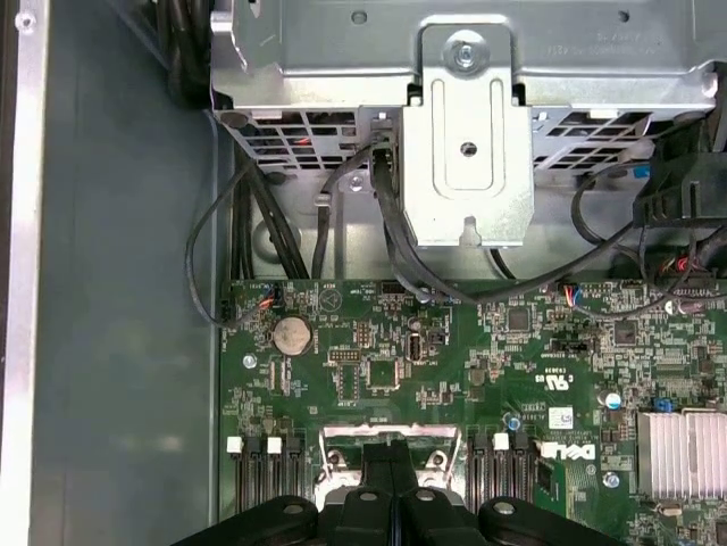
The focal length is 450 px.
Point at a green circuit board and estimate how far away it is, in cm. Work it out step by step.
Position in the image: (347, 364)
Endpoints: (221, 391), (637, 418)
Span in pixels = sqrt((637 - 221)^2 + (418 - 391)^2) = 417 px
Actual span ≈ 22.6 cm
Distance from the camera = focal length * actual span / span in pixels = 450 * 22.6 / 417 = 24.4 cm
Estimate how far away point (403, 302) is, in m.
0.246
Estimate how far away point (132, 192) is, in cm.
15.9
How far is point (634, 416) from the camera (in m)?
0.241
